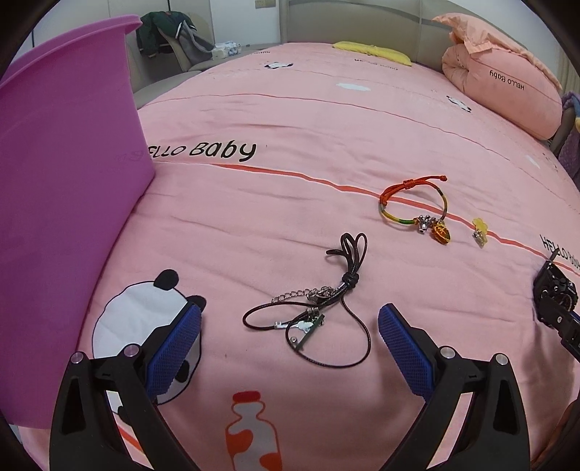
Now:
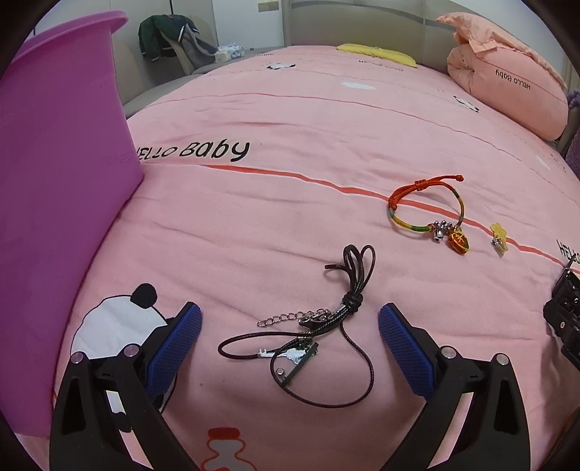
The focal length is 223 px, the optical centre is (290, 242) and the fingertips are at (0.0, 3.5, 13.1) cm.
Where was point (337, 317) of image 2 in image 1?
[338, 292]
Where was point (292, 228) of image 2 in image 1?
[298, 220]
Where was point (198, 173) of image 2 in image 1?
[209, 171]
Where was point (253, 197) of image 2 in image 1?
[263, 194]
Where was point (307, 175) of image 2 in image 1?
[309, 175]
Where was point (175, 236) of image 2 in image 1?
[193, 228]
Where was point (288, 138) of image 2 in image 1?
[290, 141]
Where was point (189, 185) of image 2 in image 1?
[202, 183]
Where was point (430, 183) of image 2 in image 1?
[417, 183]
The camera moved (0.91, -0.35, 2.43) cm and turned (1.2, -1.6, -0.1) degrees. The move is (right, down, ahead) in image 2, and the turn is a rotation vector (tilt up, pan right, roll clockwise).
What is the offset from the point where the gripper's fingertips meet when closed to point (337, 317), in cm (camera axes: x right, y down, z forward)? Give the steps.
In image 1: (338, 292)
Lens distortion: too large to triangulate
Depth by eye ≈ 10.2 cm
Right of the camera ≈ 2.3 cm
Down from the camera ≈ 3.6 cm
From the fingertips = (right, down, depth) - fingertips = (2.3, 3.6, 10.2) - (0.0, 3.5, 13.1) = (2.3, 0.1, -2.9) cm
Would the fingertips close on that exact spot? maybe
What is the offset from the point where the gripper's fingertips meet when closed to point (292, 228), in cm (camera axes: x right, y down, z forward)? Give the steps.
In image 1: (298, 220)
Lens distortion: small
Without the rotation = (298, 220) rotated by (-1.2, 1.6, 0.1) degrees = (304, 225)
Parallax in x = 304 - 292 = 12 px
Pixels from centre = 304 - 290 = 14 px
Depth = (focal length · move right - pixels from centre · move ahead) / parallax = (223 · 0.91 - 14 · 2.43) / 12 = (202.93 - 34.02) / 12 = 168.91 / 12 = 14.1 cm
Right of the camera = (x - centre x) · depth / focal length = (292 - 290) · 14.1 / 223 = 0.1 cm
Down from the camera = (y - centre y) · depth / focal length = (228 - 242) · 14.1 / 223 = -0.9 cm
From the fingertips = (right, down, depth) - fingertips = (0.1, -0.9, 14.1) - (0.0, 3.5, 13.1) = (0.1, -4.4, 1.0) cm
Would the fingertips close on that exact spot? no
